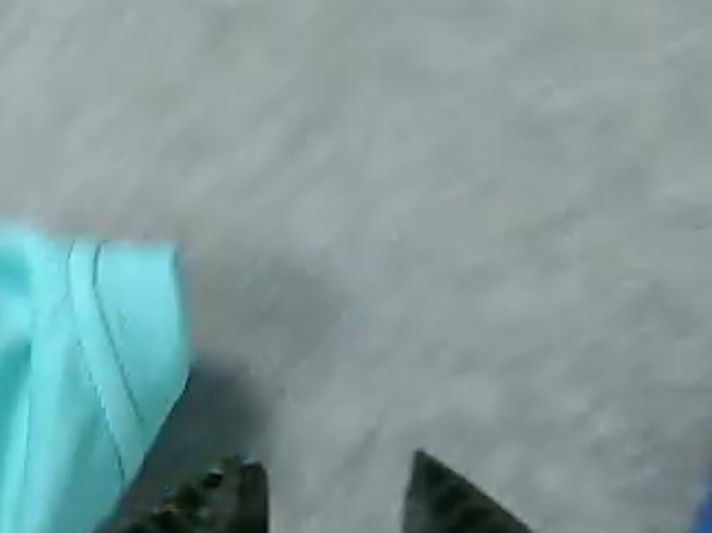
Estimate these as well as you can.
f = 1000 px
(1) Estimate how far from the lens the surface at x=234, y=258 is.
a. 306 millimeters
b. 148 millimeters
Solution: a.
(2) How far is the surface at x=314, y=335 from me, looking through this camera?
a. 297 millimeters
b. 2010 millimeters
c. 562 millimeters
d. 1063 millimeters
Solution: a.
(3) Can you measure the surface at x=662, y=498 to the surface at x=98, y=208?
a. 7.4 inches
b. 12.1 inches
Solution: a.
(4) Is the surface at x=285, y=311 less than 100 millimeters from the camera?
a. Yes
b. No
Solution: b.
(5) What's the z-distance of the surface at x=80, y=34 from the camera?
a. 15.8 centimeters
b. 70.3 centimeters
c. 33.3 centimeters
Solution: c.
